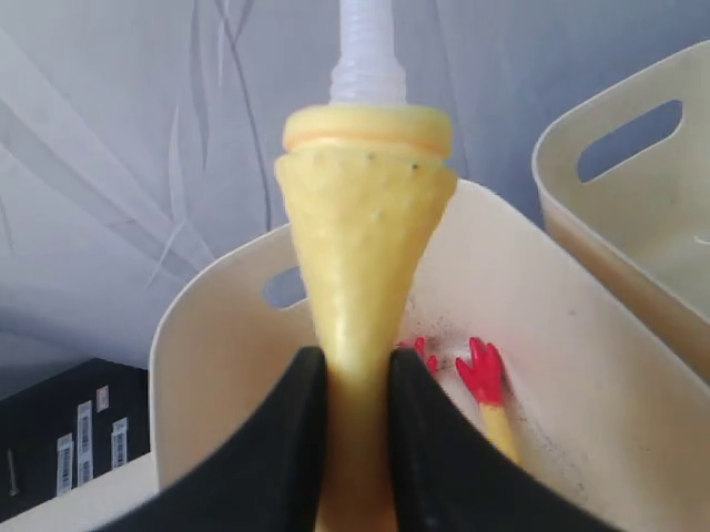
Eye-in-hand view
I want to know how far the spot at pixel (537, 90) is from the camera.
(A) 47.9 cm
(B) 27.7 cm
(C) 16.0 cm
A

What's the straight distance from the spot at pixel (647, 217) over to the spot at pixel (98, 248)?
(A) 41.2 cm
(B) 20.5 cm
A

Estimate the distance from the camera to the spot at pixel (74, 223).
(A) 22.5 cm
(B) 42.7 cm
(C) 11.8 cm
B

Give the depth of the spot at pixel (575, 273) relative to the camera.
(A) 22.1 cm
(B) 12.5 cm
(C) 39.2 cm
A

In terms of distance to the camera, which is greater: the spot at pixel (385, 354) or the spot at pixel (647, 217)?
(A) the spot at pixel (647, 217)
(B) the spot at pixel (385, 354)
A

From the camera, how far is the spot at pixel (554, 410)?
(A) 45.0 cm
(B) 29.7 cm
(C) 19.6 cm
B

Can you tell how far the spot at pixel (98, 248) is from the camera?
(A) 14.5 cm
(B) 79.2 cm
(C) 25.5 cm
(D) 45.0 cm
D

